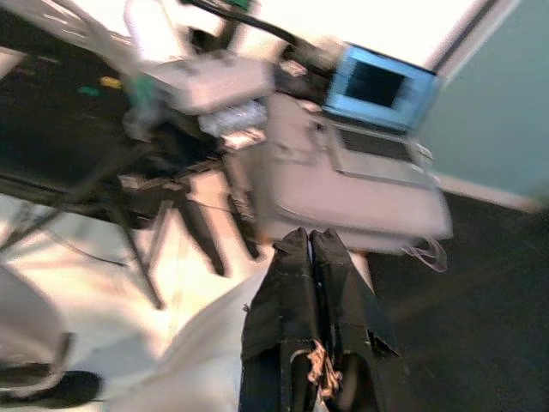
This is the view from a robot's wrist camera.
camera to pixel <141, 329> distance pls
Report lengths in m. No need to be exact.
Approx. 0.87m.
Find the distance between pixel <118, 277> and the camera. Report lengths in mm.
Approx. 914mm.
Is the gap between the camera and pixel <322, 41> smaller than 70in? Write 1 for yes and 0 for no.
1
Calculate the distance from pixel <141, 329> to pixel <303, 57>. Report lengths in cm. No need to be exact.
Approx. 84cm.
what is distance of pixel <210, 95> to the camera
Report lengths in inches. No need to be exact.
Approx. 7in.
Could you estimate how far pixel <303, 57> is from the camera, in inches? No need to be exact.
Approx. 38in.
